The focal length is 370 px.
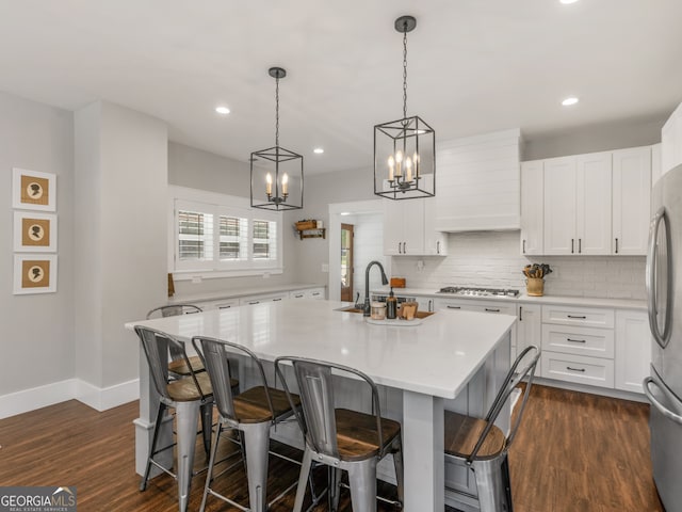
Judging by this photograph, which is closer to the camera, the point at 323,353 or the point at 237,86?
the point at 323,353

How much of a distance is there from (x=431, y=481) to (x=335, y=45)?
2500 mm

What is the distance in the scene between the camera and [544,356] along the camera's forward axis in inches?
152

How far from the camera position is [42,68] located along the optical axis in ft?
9.09

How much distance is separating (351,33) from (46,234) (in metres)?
3.19

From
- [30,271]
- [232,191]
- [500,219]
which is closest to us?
[30,271]

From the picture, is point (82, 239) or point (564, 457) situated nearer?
point (564, 457)

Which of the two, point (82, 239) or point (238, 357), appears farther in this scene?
point (82, 239)

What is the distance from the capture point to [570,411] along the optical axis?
3281 mm

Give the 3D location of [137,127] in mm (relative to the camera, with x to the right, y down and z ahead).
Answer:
(-1957, -1238, 3568)

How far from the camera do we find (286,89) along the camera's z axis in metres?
3.10

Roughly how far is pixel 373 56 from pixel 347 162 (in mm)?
2952

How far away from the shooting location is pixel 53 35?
7.74ft

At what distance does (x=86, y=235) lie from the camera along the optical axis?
136 inches

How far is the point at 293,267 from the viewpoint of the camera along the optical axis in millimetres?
6438

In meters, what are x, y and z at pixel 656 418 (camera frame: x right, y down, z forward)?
(1.80, 0.92, 2.10)

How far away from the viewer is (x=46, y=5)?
6.82 ft

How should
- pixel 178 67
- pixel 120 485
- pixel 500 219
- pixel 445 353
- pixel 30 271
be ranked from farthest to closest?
1. pixel 500 219
2. pixel 30 271
3. pixel 178 67
4. pixel 120 485
5. pixel 445 353

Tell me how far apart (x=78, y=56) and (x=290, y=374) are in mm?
2649

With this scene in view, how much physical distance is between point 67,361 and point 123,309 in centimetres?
76

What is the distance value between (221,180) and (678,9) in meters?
4.68

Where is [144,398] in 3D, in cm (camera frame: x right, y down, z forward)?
(-122, 88, 230)

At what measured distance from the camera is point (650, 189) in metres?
3.59
